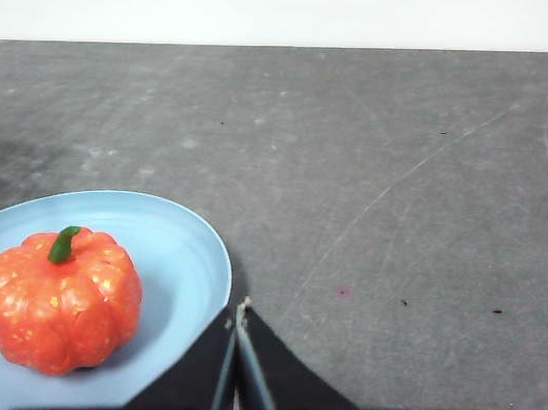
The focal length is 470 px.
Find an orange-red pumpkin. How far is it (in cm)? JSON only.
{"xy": [61, 302], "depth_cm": 22.3}
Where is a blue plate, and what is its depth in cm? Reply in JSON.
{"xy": [177, 246], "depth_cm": 32.9}
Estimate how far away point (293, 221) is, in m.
0.360
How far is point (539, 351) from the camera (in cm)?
25.7
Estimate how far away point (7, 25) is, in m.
0.802
